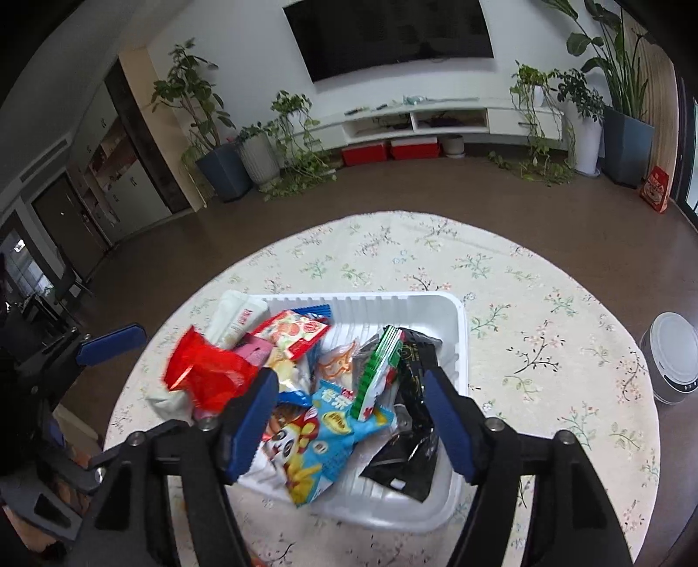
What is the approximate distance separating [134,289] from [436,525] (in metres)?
2.634

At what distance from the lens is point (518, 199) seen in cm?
117.4

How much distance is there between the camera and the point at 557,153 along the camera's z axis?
1.324 metres

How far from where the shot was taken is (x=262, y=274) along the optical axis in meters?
0.373

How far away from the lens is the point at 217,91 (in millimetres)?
1677

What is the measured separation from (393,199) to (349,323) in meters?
1.354

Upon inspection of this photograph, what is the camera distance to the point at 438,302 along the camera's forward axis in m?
0.223

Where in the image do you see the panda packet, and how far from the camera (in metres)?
(323, 436), 0.148 metres

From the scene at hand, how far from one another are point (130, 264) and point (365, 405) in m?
3.426

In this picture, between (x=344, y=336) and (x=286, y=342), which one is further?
(x=344, y=336)

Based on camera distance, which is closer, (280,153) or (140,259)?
(280,153)

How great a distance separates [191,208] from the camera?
2.552 meters

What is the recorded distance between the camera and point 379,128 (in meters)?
1.775

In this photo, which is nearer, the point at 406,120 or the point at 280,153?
the point at 406,120

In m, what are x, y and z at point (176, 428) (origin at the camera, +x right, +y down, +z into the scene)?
(-0.059, 0.043, 0.071)

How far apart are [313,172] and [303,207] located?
46.3 centimetres

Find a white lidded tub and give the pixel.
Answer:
[673,357]

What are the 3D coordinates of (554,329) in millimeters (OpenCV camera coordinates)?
(187, 23, 192)

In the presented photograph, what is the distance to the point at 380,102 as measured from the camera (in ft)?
5.433
